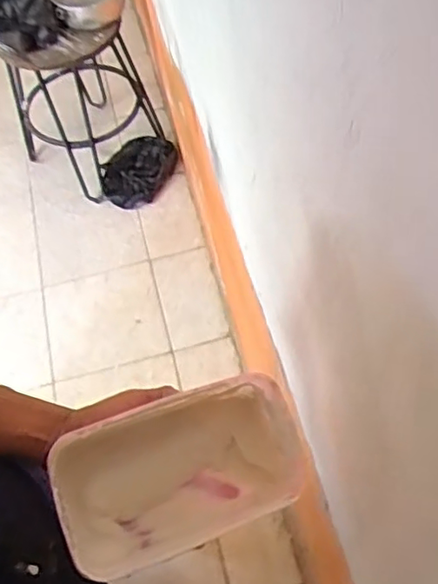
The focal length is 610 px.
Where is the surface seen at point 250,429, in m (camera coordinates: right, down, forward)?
(0.028, 0.122, 0.537)

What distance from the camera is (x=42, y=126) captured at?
1792 millimetres

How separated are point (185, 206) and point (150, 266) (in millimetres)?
276

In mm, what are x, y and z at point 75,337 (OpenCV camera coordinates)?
(-381, 122, 1641)

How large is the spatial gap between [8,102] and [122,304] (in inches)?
47.86

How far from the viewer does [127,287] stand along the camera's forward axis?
171.0 cm

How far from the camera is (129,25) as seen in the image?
2.40 meters

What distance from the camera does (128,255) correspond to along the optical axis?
73.44 inches

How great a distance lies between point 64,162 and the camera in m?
1.95

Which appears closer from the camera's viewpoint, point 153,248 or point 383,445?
point 383,445

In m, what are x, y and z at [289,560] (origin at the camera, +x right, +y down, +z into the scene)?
(0.154, 0.586, 1.313)

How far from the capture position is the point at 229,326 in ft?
5.23

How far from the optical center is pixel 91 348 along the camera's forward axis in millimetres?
1627

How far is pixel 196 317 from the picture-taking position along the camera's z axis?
1633mm

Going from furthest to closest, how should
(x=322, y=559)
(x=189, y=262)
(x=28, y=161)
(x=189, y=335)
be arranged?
(x=28, y=161) > (x=189, y=262) > (x=189, y=335) > (x=322, y=559)

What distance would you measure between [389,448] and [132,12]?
223.8 centimetres

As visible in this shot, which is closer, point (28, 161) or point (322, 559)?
point (322, 559)

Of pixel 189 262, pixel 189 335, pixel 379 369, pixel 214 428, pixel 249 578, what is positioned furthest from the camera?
pixel 189 262

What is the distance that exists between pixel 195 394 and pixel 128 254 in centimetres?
141.4

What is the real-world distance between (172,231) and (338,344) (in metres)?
1.42

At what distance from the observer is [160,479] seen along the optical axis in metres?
0.52

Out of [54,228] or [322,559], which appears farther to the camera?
[54,228]

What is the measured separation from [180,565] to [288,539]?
0.24m
